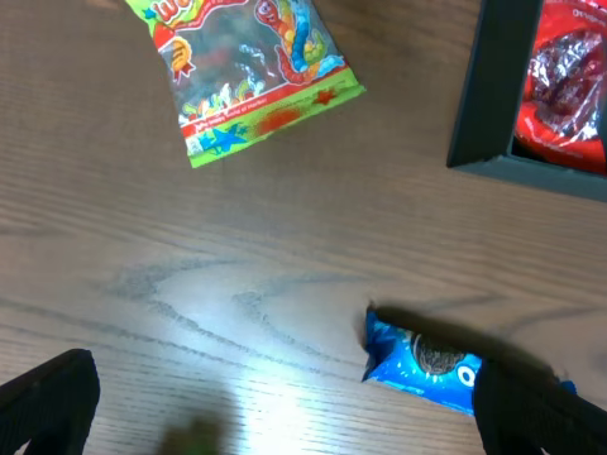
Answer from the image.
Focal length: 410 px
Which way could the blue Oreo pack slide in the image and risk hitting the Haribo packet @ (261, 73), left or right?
Left
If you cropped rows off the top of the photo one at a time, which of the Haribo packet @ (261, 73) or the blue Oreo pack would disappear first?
The Haribo packet
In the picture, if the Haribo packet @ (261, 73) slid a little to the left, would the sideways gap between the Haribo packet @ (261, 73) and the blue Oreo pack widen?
Yes
